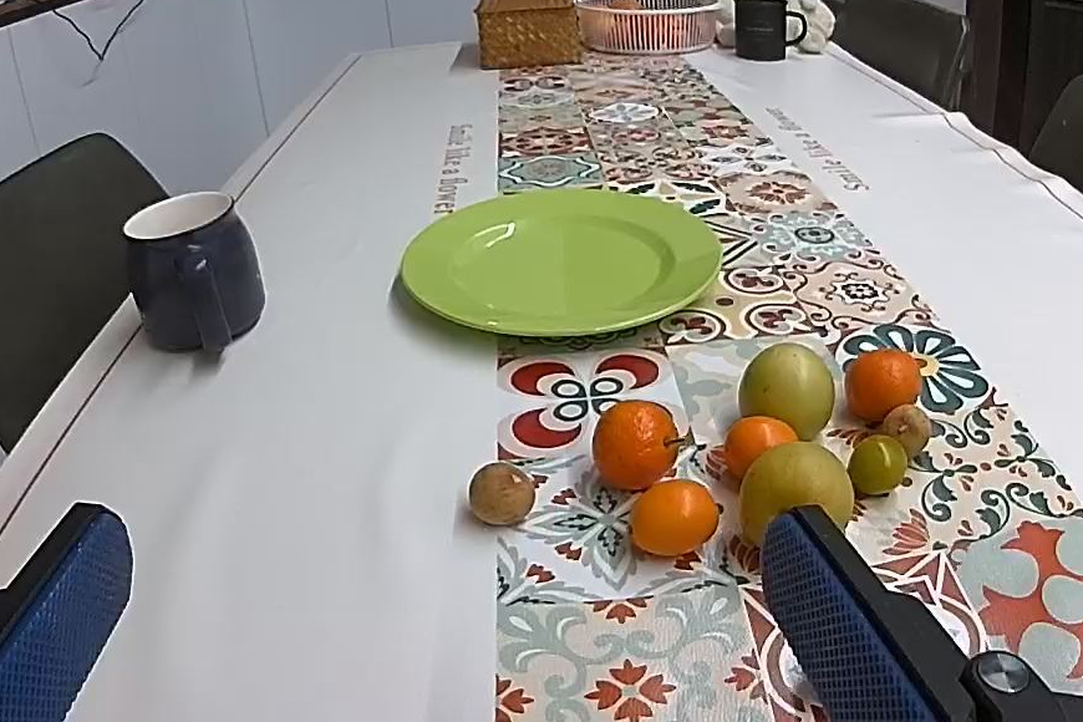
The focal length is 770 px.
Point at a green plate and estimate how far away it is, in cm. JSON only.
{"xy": [540, 264], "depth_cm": 53.5}
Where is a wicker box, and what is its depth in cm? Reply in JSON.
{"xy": [519, 29], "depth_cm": 112.1}
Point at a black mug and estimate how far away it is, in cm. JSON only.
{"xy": [754, 18], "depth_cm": 106.2}
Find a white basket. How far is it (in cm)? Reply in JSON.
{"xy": [616, 23], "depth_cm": 115.4}
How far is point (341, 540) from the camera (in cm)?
33.1
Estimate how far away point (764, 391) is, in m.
0.337
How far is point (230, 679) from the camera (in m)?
0.266
